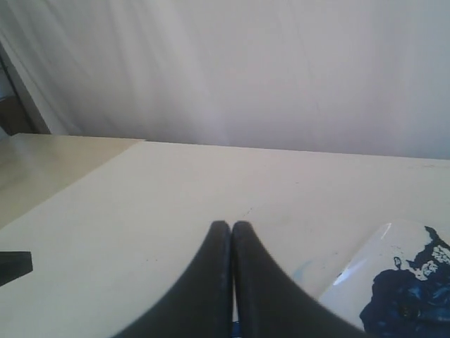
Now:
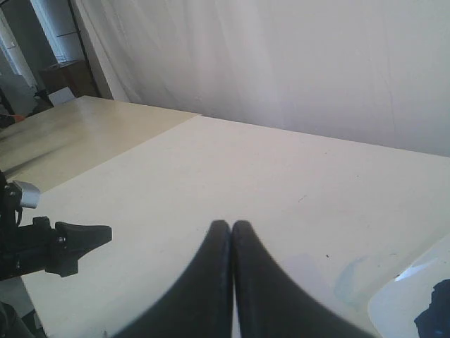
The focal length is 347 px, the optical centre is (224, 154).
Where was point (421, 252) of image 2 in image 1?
[359, 248]
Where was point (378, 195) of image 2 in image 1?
[317, 198]
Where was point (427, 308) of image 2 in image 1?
[370, 301]
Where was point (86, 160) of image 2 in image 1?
[23, 202]
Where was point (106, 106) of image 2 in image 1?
[42, 142]
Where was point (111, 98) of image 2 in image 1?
[48, 132]
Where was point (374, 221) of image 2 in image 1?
[316, 225]
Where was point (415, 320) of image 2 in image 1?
[360, 315]
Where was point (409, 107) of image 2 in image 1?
[335, 113]
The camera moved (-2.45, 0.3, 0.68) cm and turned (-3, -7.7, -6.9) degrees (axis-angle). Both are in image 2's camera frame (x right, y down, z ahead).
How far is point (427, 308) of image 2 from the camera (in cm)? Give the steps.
Match in image 1: (370, 301)
Lens distortion: small
Without the rotation = (370, 301) rotated by (3, 7.7, 6.9) degrees = (405, 309)
Shift in x = 405 - 427 = -22 px
Pixels from centre = 405 - 224 = 181 px
Depth = (focal length * move right - pixels from centre * move ahead) / shift = (347 * (-2.45) - 181 * 0.68) / (-22) = (-850.15 - 123.08) / (-22) = -973.23 / (-22) = 44.2 cm
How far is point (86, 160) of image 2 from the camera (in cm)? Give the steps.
Match in image 1: (23, 202)
Lens distortion: small
Without the rotation = (23, 202) rotated by (3, 7.7, 6.9) degrees = (79, 161)
Shift in x = 79 - 86 = -7 px, too small to triangulate
Depth by eye ≈ 130.9 cm
